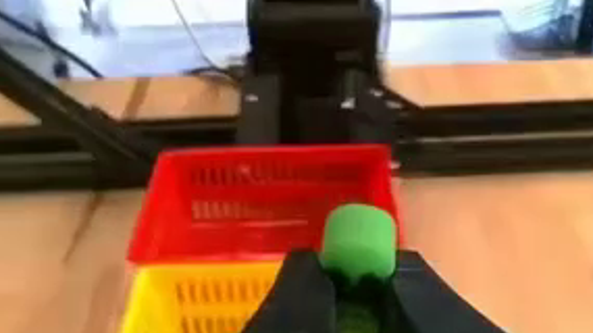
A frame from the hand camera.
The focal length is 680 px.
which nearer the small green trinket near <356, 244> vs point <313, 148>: the small green trinket near <356, 244>
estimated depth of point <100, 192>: 51.9 cm
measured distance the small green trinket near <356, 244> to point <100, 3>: 304.4 cm
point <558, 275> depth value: 42.4 cm
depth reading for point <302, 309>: 8.4 cm
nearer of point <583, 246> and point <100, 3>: point <583, 246>
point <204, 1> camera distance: 287.3 cm
